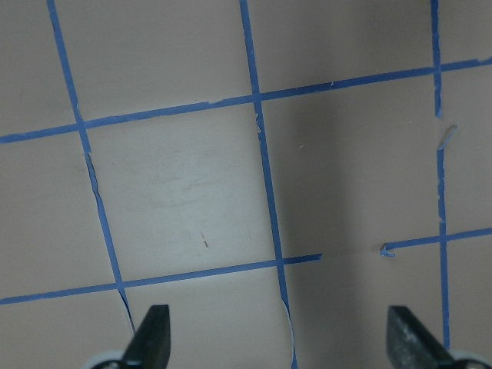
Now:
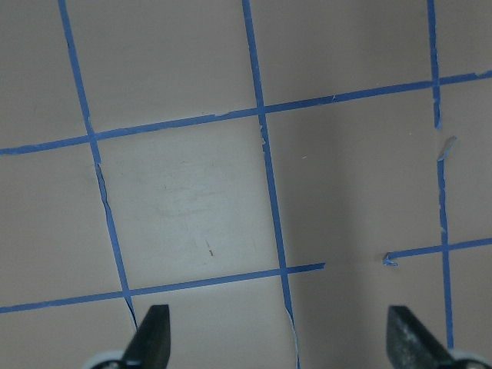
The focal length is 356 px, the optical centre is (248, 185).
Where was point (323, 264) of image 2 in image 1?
[320, 255]
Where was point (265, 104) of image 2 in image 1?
[261, 91]
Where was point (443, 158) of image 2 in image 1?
[443, 147]
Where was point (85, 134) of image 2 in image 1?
[74, 122]
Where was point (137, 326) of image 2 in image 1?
[131, 318]
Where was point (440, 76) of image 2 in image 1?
[441, 62]
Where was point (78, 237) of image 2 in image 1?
[68, 228]
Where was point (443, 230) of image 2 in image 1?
[441, 220]
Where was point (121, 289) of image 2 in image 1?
[114, 281]
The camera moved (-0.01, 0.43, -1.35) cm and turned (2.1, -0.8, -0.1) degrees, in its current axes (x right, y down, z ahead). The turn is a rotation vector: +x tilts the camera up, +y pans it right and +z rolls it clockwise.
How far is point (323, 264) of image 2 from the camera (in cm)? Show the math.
Match in image 1: (320, 255)
Lens distortion: small
With the camera's turn undone = (320, 255) rotated by (-2.1, 0.8, 0.1) degrees = (326, 269)
Parallax in y = 269 - 264 = 5 px, too small to triangulate
Depth by eye: about 53.0 cm
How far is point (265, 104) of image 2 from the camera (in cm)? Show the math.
Match in image 1: (261, 91)
Lens distortion: small
With the camera's turn undone = (261, 91) rotated by (-2.1, 0.8, 0.1) degrees = (266, 105)
Parallax in x = 266 - 265 = 1 px, too small to triangulate
Depth by eye: about 49.1 cm
